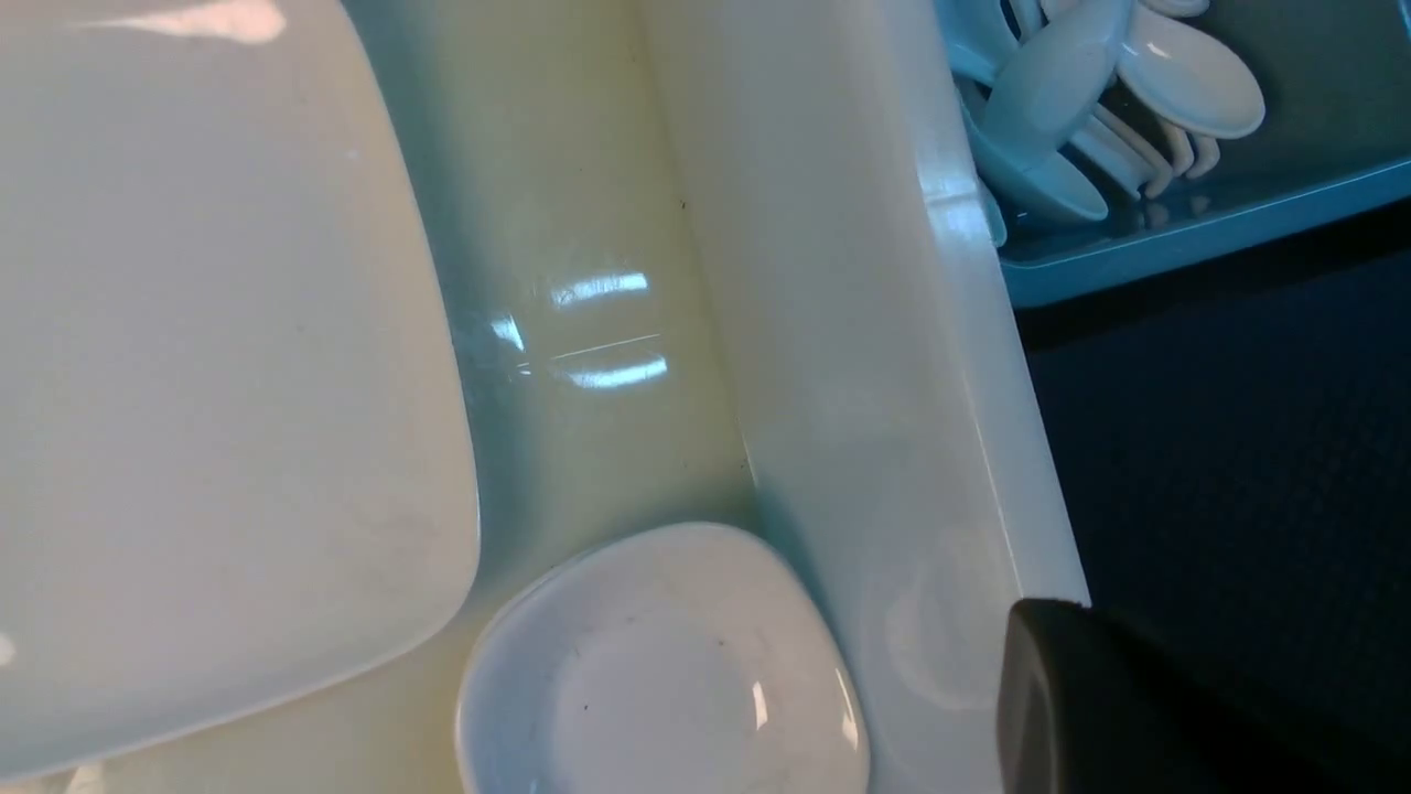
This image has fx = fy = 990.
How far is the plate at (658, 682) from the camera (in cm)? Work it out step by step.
True size ≈ 12.3 cm
Edges: (472, 658), (840, 658)
Apparent size = 840 - 472 = 368 px
Depth = focal length * true size / apparent size = 990 * 12.3 / 368 = 33.1 cm
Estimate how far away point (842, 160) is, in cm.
25.5
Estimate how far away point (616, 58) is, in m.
0.36
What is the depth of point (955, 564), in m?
0.27
